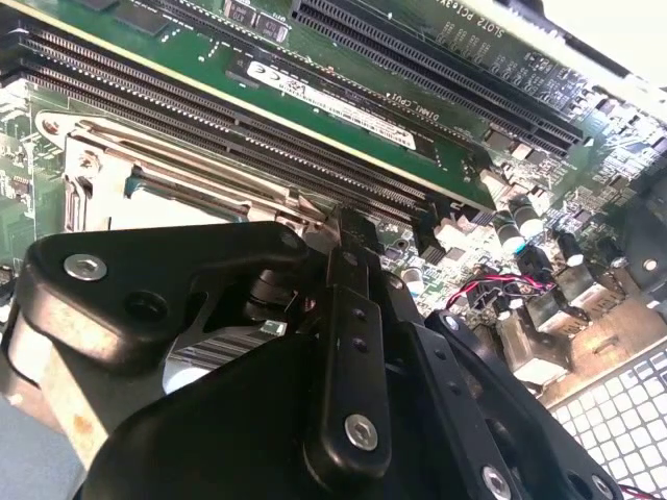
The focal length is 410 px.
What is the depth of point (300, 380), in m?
0.077
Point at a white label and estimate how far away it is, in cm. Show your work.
Pixel: (267, 75)
Edge pixels: (249, 67), (414, 143)
Apparent size = √((414 − 249)² + (143 − 67)²) = 182 px
Physical size ≈ 4.6 cm
Depth = focal length × physical size ÷ apparent size = 410 × 4.6 ÷ 182 = 10.4 cm
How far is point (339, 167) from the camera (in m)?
0.135
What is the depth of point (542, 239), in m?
0.156
